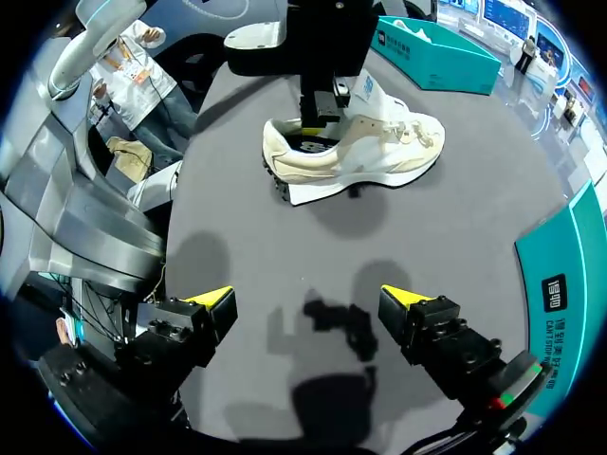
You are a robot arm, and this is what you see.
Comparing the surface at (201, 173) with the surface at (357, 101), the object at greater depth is the surface at (201, 173).
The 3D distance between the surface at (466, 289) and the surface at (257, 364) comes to 0.301 m.
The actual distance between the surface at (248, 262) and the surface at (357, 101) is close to 0.249 m.
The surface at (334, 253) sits 0.259 m from the camera.
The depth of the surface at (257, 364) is 0.212 m.
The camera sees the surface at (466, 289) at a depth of 0.199 m.
